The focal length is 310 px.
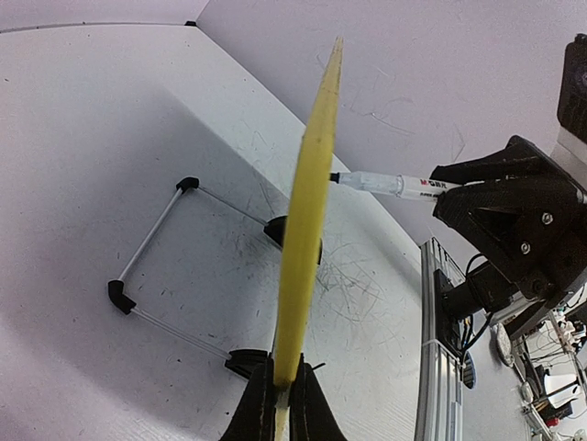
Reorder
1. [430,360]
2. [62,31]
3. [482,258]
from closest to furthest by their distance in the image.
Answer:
[62,31]
[430,360]
[482,258]

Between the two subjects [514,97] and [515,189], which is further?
[514,97]

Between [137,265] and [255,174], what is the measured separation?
21.7 cm

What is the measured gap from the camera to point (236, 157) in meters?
0.396

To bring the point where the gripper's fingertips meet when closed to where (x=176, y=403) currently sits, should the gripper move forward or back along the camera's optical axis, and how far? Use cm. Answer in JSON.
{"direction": "forward", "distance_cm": 8.2}

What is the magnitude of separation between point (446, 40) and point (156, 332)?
0.638 metres

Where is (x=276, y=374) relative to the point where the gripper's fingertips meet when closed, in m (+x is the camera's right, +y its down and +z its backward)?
(-0.003, -0.011, 0.020)

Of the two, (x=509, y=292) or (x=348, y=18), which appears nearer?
(x=509, y=292)

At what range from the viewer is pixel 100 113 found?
0.280 meters

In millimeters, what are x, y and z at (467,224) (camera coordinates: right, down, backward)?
(90, 5, -138)

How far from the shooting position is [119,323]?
18.5cm

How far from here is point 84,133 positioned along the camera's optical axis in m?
0.253

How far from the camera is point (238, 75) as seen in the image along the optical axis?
0.567 metres

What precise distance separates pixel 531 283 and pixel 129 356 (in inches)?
9.99

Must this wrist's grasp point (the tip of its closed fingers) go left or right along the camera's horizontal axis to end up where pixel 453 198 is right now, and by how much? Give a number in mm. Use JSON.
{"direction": "right", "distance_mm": 78}

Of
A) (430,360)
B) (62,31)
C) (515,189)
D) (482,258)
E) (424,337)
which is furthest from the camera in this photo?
(482,258)

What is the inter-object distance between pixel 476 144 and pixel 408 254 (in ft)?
0.867

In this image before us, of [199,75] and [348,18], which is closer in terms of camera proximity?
[199,75]

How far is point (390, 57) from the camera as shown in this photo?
21.00 inches

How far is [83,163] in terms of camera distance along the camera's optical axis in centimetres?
23.5

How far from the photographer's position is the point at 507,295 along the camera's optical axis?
407mm

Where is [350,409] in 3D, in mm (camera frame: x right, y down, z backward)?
(65, 193, -265)

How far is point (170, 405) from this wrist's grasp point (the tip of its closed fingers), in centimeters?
13.3

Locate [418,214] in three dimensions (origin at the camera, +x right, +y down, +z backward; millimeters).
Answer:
(292, 0, -644)

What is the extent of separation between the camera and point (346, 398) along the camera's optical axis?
27.1cm

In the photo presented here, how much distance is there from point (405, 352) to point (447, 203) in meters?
0.331

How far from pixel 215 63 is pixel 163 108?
0.776 ft
